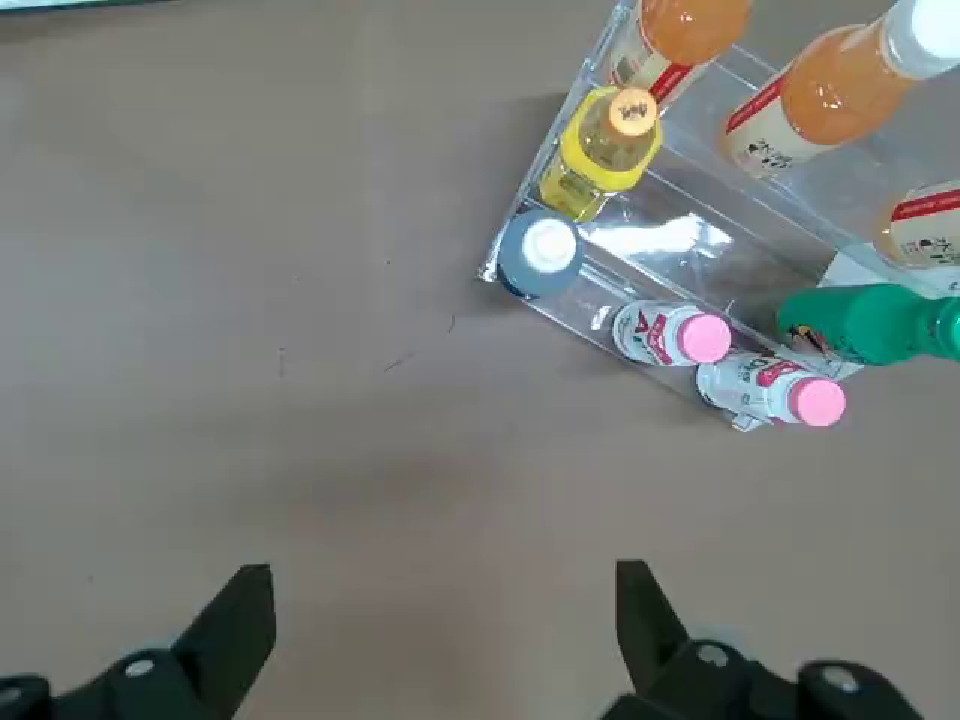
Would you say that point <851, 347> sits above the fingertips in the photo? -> Yes.
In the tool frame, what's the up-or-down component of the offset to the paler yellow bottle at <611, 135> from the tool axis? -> It's 6.6 in up.
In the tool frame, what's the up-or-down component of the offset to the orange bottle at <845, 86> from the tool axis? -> It's 7.2 in up.
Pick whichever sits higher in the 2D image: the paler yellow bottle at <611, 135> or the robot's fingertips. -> In the 2D image, the paler yellow bottle at <611, 135> appears higher than the robot's fingertips.
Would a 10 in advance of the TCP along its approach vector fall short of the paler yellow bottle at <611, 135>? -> No.
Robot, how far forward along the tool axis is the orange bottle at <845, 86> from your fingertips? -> About 6.9 in, forward only.
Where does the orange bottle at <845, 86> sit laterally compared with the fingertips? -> I'd say 8.0 in right.
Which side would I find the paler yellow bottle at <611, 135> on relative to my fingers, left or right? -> From what I can see, right.
